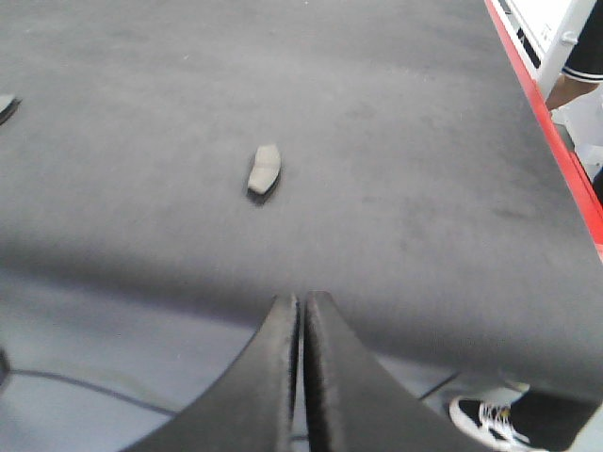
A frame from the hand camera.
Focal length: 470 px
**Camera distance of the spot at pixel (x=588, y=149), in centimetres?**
approximately 165.9 cm

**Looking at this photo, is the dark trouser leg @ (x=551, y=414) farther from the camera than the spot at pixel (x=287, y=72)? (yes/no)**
yes

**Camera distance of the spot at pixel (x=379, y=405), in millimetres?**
approximately 69 mm

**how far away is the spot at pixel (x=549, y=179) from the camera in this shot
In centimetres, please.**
approximately 65.8 cm

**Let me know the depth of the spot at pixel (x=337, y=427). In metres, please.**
approximately 0.063 m

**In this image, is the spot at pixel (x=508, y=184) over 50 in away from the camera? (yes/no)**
no

